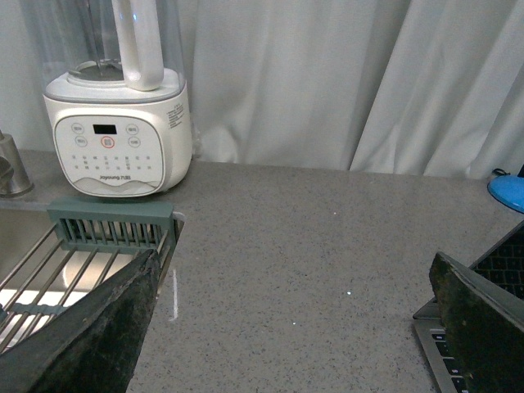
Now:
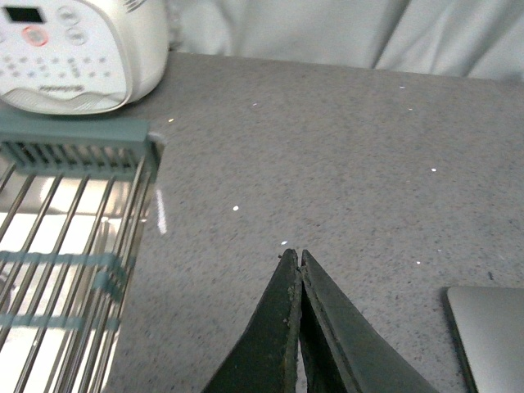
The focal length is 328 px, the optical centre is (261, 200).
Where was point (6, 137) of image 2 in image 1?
[64, 215]
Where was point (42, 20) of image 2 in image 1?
[115, 132]
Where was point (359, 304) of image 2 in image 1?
[341, 332]
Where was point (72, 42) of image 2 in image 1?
[130, 145]
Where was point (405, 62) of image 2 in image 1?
[372, 165]
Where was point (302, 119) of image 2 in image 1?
[292, 203]
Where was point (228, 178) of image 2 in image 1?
[233, 242]
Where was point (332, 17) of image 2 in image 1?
[312, 134]
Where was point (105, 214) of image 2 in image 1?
hidden
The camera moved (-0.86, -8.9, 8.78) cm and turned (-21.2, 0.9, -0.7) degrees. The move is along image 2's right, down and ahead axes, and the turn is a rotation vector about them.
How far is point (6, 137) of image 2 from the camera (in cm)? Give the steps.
In image 1: (64, 215)
Lens distortion: small
Corrected for the turn = (64, 215) rotated by (21.2, -0.9, 0.7) degrees = (46, 87)
Shift in y = 87 - 137 = -50 px
Pixels from centre = 87 - 200 = -113 px
Depth = (focal length · move down - pixels from centre · move ahead) / shift = (328 · (-8.9) - (-113) · 8.78) / (-50) = (-2919.2 - (-992.14)) / (-50) = -1927.06 / (-50) = 38.5 cm
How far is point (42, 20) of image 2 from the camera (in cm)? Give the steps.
In image 1: (115, 132)
Lens distortion: small
Corrected for the turn = (115, 132) rotated by (21.2, -0.9, 0.7) degrees = (85, -16)
Shift in x = 85 - 42 = 43 px
Pixels from centre = 85 - 261 = -176 px
Depth = (focal length · move right - pixels from centre · move ahead) / shift = (328 · (-0.86) - (-176) · 8.78) / 43 = (-282.08 - (-1545.28)) / 43 = 1263.2 / 43 = 29.4 cm
